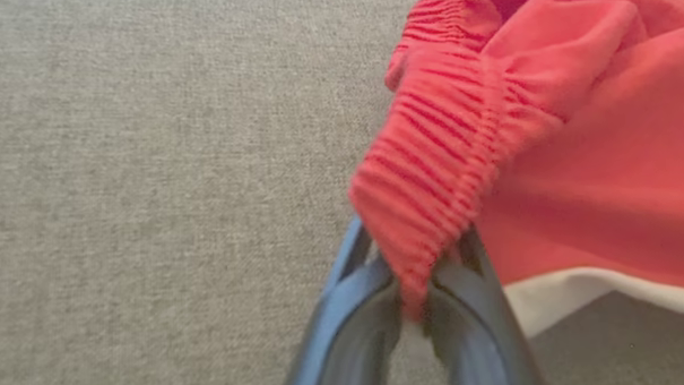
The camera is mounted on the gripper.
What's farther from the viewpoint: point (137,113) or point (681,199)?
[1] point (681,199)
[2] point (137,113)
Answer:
[2]
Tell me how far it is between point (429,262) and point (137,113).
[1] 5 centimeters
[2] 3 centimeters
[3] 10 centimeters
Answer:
[3]
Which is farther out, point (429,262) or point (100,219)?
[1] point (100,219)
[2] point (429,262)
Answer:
[1]
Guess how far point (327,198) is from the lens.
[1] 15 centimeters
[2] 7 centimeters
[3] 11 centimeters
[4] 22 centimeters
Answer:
[1]
